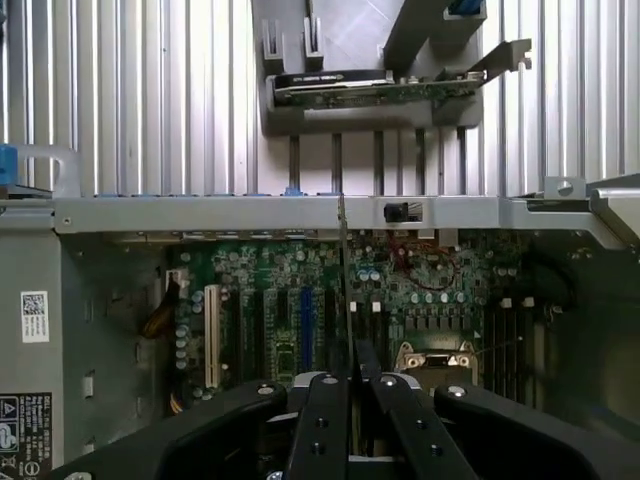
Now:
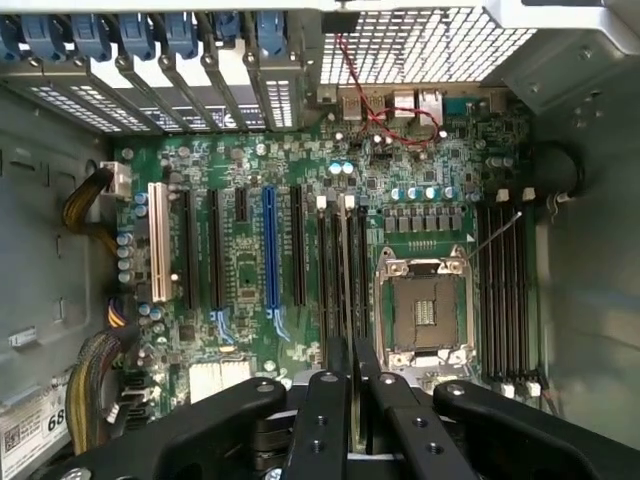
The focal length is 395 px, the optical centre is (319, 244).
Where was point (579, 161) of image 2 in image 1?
[572, 287]
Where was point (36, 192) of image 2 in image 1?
[125, 316]
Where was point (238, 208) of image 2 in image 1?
[281, 308]
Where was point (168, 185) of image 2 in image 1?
[221, 287]
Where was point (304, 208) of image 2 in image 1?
[336, 307]
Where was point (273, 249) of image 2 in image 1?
[309, 342]
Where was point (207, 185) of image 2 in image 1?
[253, 285]
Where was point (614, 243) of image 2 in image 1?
[598, 366]
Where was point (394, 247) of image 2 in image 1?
[412, 342]
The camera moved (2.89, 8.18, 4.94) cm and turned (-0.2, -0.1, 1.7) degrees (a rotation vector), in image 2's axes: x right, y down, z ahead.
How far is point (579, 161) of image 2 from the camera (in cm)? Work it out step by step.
Match in image 1: (572, 287)
Lens distortion: small
Without the rotation = (572, 287) rotated by (0.2, 0.1, -1.7) degrees = (574, 278)
Shift in y = 278 − 161 = 117 px
Pixels from centre = 278 − 244 = 34 px
Depth = (focal length × move down − pixels from centre × move ahead) / shift = (395 × 8.18 − 34 × 4.94) / 117 = (3231.1 − 167.96) / 117 = 3063.14 / 117 = 26.2 cm
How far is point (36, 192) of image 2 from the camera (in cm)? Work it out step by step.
Match in image 1: (125, 316)
Lens distortion: small
Without the rotation = (125, 316) rotated by (0.2, 0.1, -1.7) degrees = (128, 320)
Shift in y = 320 − 192 = 128 px
Pixels from centre = 320 − 244 = 76 px
Depth = (focal length × move down − pixels from centre × move ahead) / shift = (395 × 8.18 − 76 × 4.94) / 128 = (3231.1 − 375.44) / 128 = 2855.66 / 128 = 22.3 cm
